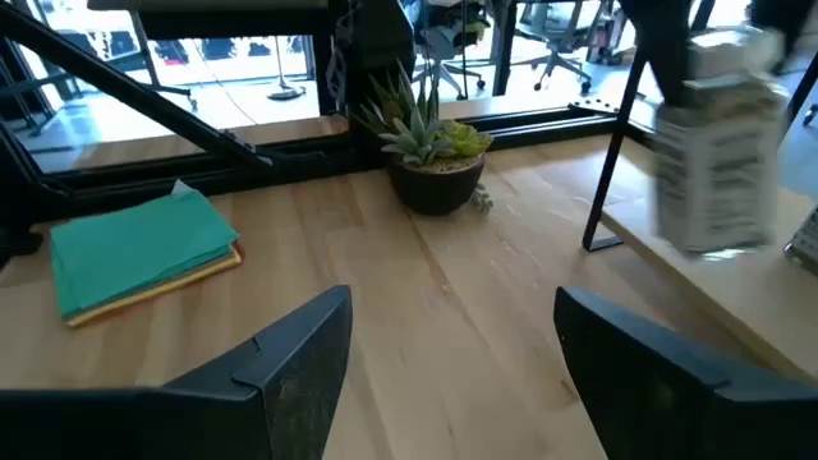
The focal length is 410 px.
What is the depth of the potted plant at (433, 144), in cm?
39.5
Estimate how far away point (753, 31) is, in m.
0.181
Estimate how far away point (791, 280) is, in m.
0.290
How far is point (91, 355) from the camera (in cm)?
28.7
